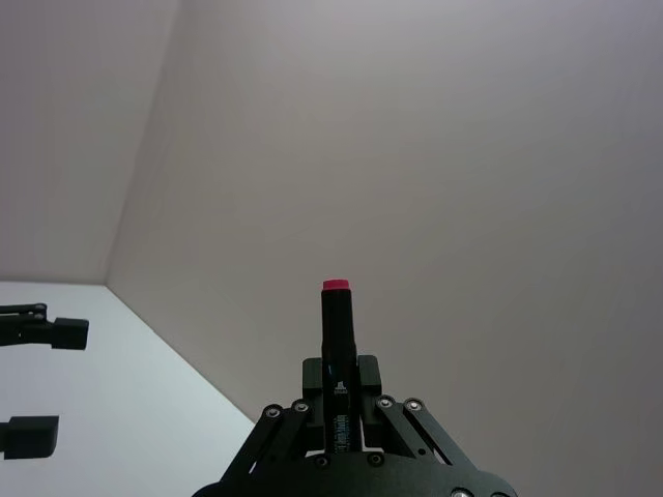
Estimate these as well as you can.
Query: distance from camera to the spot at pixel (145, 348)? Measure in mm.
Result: Measured from the camera, the spot at pixel (145, 348) is 653 mm away.
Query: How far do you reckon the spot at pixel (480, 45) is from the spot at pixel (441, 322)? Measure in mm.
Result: Straight-line distance, the spot at pixel (480, 45) to the spot at pixel (441, 322): 290 mm.
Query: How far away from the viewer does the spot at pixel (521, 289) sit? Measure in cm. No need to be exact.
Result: The spot at pixel (521, 289) lies at roughly 38 cm from the camera.
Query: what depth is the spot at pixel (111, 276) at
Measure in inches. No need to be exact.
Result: The camera is separated from the spot at pixel (111, 276) by 34 in.
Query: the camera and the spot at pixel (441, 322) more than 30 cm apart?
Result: yep
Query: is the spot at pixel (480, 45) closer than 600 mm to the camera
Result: yep
